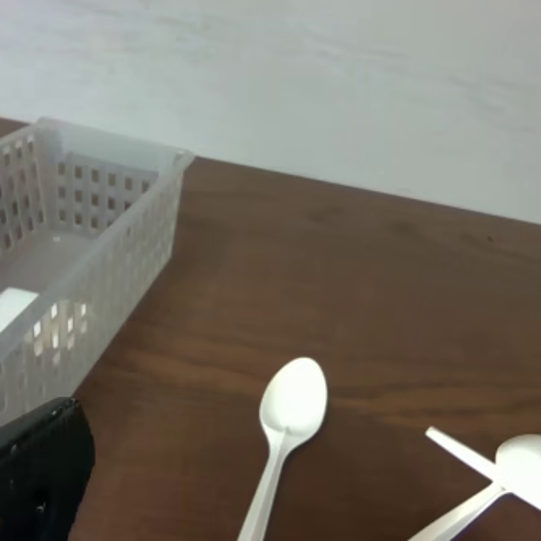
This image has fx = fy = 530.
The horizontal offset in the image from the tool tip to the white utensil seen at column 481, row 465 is 91 mm to the right.
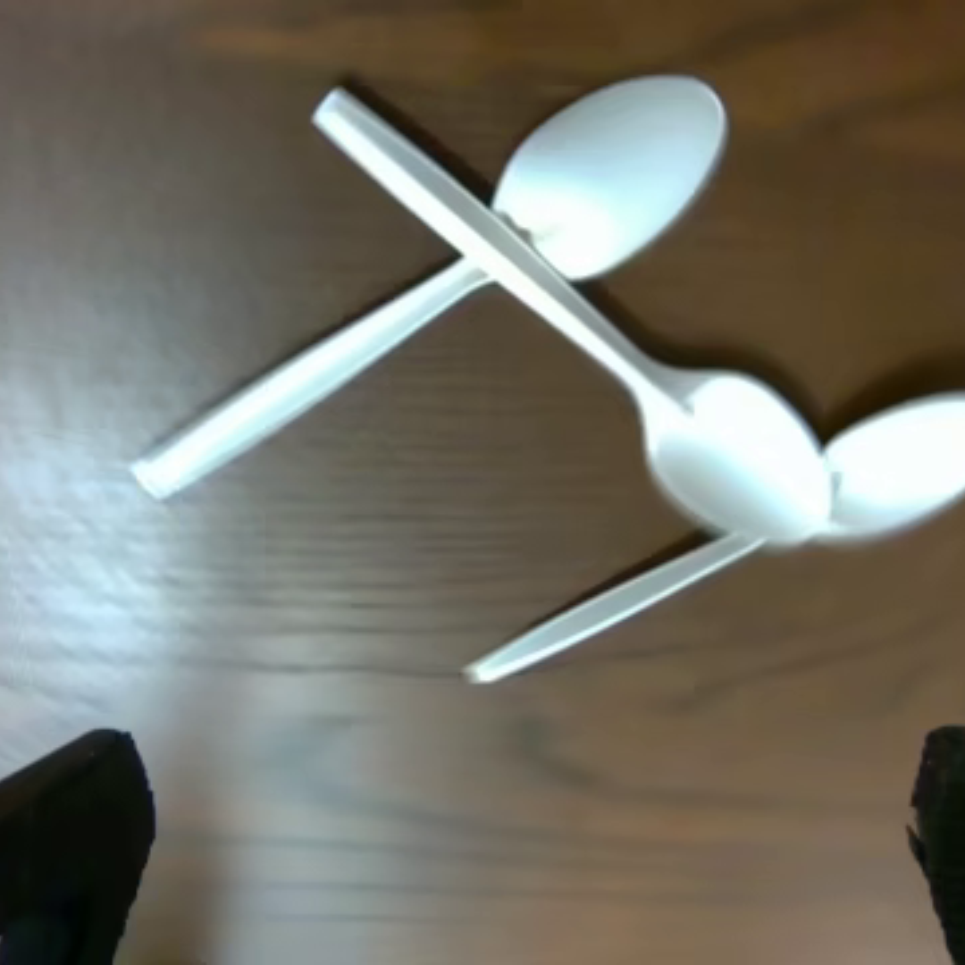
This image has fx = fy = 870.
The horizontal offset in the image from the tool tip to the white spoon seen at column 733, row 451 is 60 mm to the right.
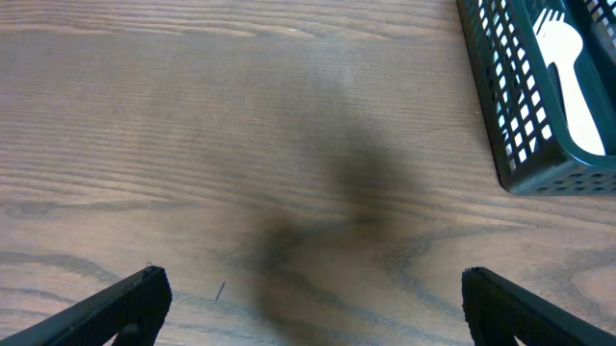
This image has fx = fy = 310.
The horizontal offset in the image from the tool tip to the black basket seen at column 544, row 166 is 143 mm to the right.
